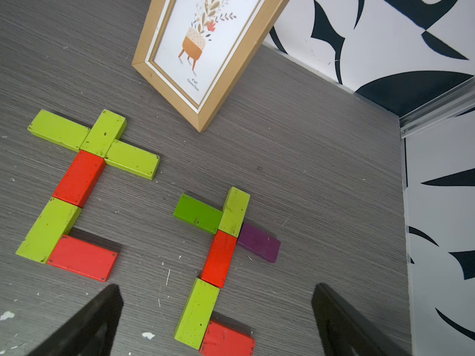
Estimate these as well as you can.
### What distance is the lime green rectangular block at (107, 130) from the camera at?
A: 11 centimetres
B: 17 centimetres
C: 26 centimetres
C: 26 centimetres

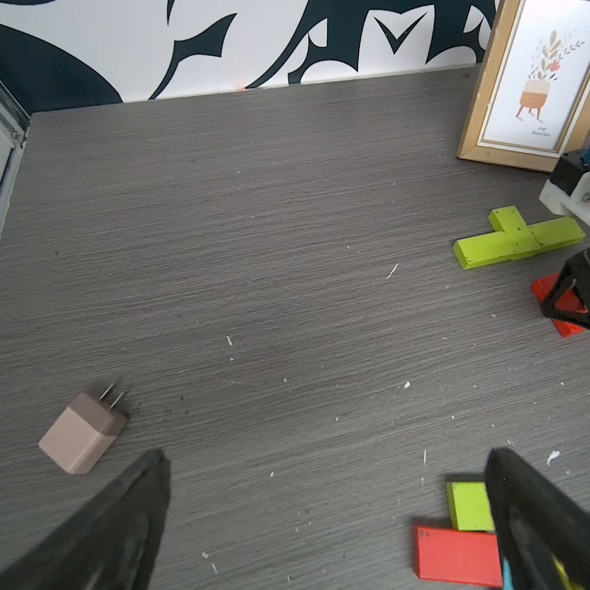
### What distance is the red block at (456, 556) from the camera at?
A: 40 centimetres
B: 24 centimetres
B: 24 centimetres

